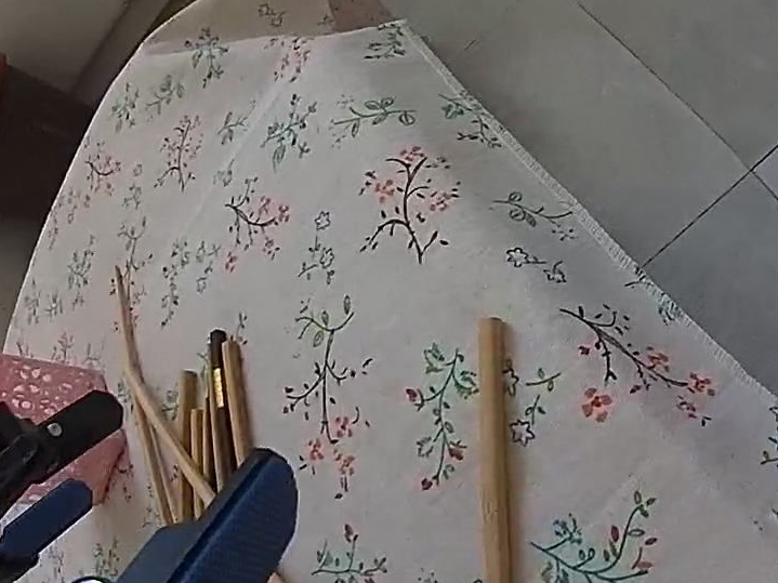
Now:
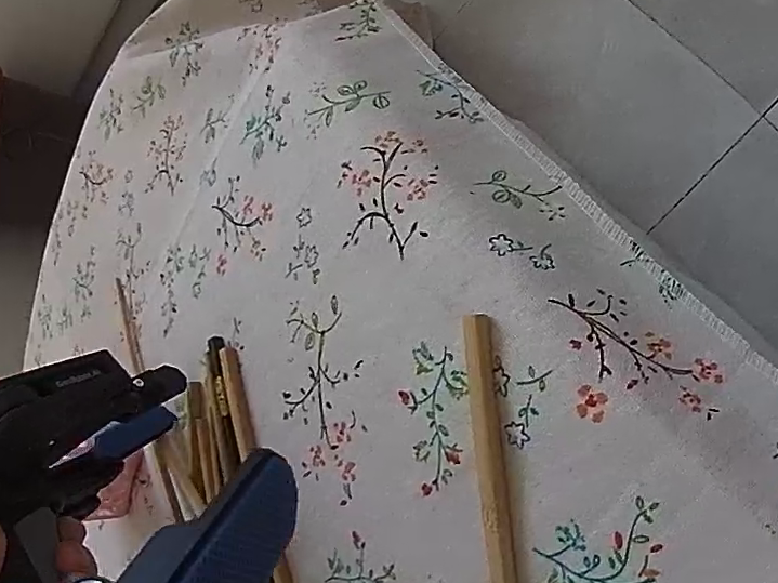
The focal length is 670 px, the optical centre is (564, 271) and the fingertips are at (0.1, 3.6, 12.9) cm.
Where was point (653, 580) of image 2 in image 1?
[645, 572]
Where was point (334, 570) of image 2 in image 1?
[322, 563]
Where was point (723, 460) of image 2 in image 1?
[715, 462]
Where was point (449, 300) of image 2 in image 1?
[464, 304]
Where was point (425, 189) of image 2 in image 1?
[447, 202]
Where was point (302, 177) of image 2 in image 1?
[323, 183]
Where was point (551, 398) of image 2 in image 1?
[558, 398]
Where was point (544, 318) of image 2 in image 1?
[555, 325]
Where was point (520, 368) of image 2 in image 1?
[530, 370]
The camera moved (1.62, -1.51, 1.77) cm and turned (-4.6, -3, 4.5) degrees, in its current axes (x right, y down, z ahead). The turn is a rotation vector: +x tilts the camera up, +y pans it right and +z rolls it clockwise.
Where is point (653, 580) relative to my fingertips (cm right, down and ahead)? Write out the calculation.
In image 1: (645, 572)
Lens distortion: large, but it has little effect on this depth
Corrected for the turn = (645, 572) rotated by (4.6, 3, -4.5) degrees = (699, 503)
Shift in y = 503 - 580 = -77 px
Pixels from centre = 503 - 271 = 232 px
Depth = (focal length * move down - pixels from centre * move ahead) / shift = (670 * (-1.51) - 232 * 1.77) / (-77) = (-1011.7 - 410.64) / (-77) = -1422.34 / (-77) = 18.5 cm
Right of the camera ≈ 2.6 cm
Down from the camera ≈ 9.4 cm
From the fingertips = (right, down, depth) - fingertips = (2.6, 9.4, 18.5) - (0.1, 3.6, 12.9) = (2.5, 5.8, 5.6) cm
Is that point where the fingertips would close? no
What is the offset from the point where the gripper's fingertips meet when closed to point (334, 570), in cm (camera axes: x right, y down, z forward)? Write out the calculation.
In image 1: (322, 563)
Lens distortion: large, but it has little effect on this depth
Corrected for the turn = (322, 563) rotated by (4.6, 3, -4.5) degrees = (388, 513)
Shift in y = 513 - 570 = -57 px
Pixels from centre = 513 - 271 = 242 px
Depth = (focal length * move down - pixels from centre * move ahead) / shift = (670 * (-1.51) - 242 * 1.77) / (-57) = (-1011.7 - 428.34) / (-57) = -1440.04 / (-57) = 25.3 cm
Right of the camera ≈ -9.8 cm
Down from the camera ≈ 12.8 cm
From the fingertips = (right, down, depth) - fingertips = (-9.8, 12.8, 25.3) - (0.1, 3.6, 12.9) = (-9.9, 9.2, 12.4) cm
Is that point where the fingertips would close? no
